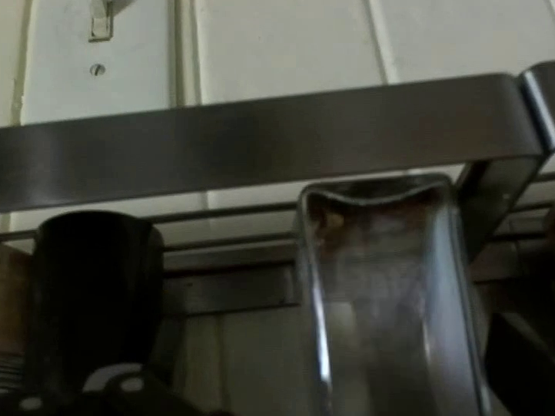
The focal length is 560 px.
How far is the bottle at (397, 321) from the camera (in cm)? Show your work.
Physical size ≈ 4.0 cm
Edge pixels: (311, 330), (470, 314)
Size in the image = sqrt((470 - 311)^2 + (330 - 314)^2) = 160 px
Depth = focal length * physical size / size in the image = 560 * 4.0 / 160 = 14.0 cm
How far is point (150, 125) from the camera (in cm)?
14.4
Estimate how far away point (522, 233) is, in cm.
21.2
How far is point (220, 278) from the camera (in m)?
0.220
